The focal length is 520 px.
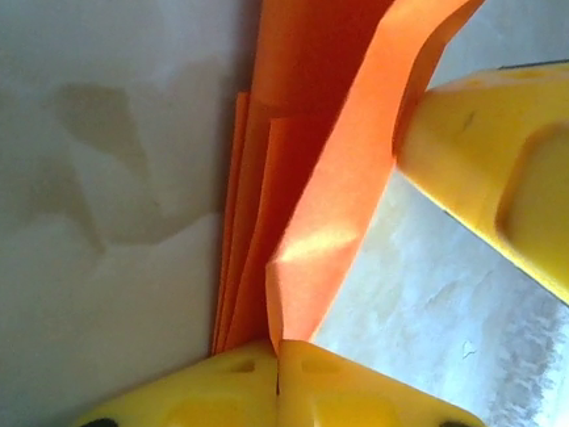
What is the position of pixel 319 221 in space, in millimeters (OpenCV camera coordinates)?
(6, 1, 89)

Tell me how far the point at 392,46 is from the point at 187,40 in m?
0.033

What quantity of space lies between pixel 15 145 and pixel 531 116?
82mm

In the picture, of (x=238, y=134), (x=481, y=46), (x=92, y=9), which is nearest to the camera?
(x=92, y=9)

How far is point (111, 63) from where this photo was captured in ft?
0.194

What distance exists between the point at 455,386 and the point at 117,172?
172mm

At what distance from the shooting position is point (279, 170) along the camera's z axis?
0.079m

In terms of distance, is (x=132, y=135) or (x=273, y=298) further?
(x=273, y=298)

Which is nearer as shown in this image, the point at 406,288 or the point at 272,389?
the point at 272,389

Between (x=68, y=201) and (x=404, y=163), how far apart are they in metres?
0.060

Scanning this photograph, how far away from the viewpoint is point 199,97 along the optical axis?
7.0cm

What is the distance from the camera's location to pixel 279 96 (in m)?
0.076

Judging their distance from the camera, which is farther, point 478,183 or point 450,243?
point 450,243

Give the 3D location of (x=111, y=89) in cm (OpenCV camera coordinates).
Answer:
(-2.1, -1.5, 6.0)

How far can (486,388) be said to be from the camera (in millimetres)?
236

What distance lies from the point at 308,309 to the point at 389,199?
1.41 inches

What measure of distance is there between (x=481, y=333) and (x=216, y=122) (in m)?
0.169

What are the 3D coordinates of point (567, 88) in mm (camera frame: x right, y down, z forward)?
(50, -22, 91)

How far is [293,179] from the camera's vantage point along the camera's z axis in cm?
8.1

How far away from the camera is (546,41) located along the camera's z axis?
0.595 feet

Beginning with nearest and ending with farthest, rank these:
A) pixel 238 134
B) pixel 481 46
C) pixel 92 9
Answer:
pixel 92 9
pixel 238 134
pixel 481 46

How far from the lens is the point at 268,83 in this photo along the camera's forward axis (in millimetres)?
75

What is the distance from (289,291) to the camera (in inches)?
3.61
